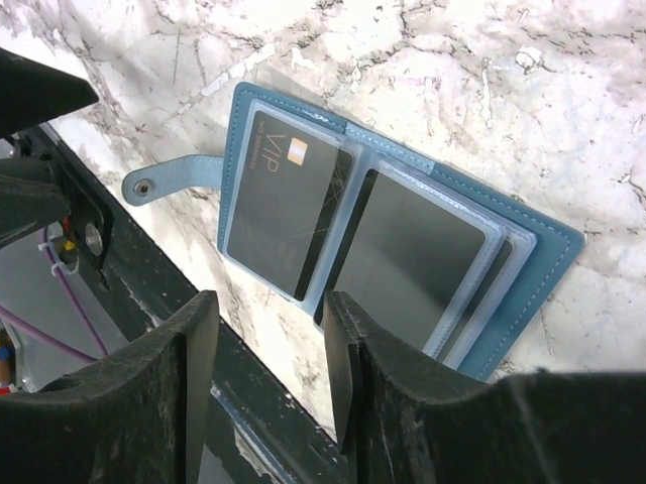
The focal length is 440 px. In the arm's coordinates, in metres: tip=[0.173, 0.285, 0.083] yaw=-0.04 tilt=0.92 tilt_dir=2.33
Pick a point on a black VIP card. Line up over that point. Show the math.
Black VIP card: pixel (285, 217)
Going straight down, the gripper lands at: (364, 260)
Offset right in the image ~ -0.048 m
Offset up in the image ~ 0.012 m
Image right, in the arm's axes = (cos(yaw), sin(yaw)) = (cos(-0.04), sin(-0.04)) = (0.999, -0.040)
Image up, in the arm's axes = (-sin(yaw), cos(yaw)) = (0.040, 0.999)
Move = offset right * image right + offset up * image up = -0.048 * (0.999, -0.040) + 0.012 * (0.040, 0.999) = (-0.047, 0.014) m
Goal = tip + move = (0.173, 0.285) + (-0.047, 0.014) = (0.126, 0.299) m
Distance to move = sqrt((-0.047)**2 + 0.014**2) = 0.049 m
Already lined up (within 0.02 m)? 0.049 >= 0.02, so no
